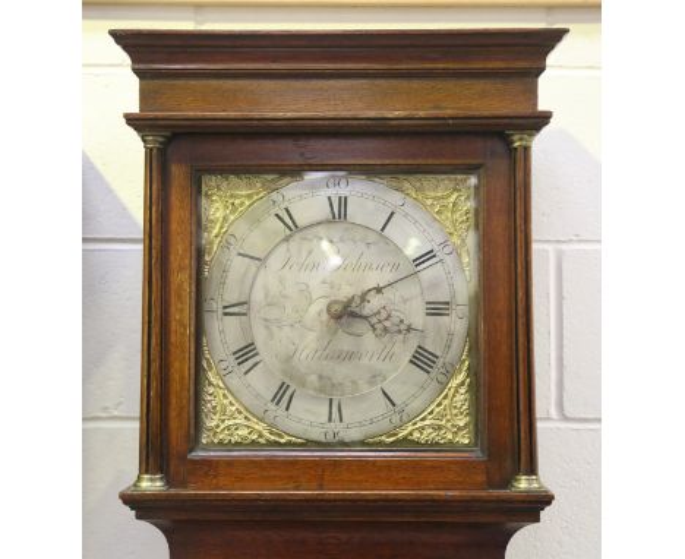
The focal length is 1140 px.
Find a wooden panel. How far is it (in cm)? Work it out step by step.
Location: (340, 95)
Edge pixels: (141, 95), (536, 95)
Size in pixels = 536 - 141 = 395 px
True size ~ 43.7 cm
Distance = focal length * true size / size in pixels = 1140 * 43.7 / 395 = 126.1 cm
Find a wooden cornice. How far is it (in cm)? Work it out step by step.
Location: (334, 54)
Edge pixels: (128, 50), (558, 41)
Size in pixels = sqrt((558 - 128)**2 + (50 - 41)**2) = 430 px
True size ~ 47.2 cm
Distance = focal length * true size / size in pixels = 1140 * 47.2 / 430 = 125.1 cm
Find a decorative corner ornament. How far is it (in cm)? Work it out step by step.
Location: (231, 414)
Edge pixels: (201, 385), (302, 444)
Size in pixels = sqrt((302 - 201)**2 + (444 - 385)**2) = 117 px
True size ~ 13.0 cm
Distance = focal length * true size / size in pixels = 1140 * 13.0 / 117 = 126.7 cm
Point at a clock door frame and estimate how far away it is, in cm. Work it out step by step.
Location: (338, 461)
Edge pixels: (297, 136), (379, 488)
Size in pixels = sqrt((379 - 297)**2 + (488 - 136)**2) = 361 px
True size ~ 39.7 cm
Distance = focal length * true size / size in pixels = 1140 * 39.7 / 361 = 125.4 cm
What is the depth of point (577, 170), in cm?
144.7
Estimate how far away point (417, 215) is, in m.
1.284
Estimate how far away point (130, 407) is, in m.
1.434
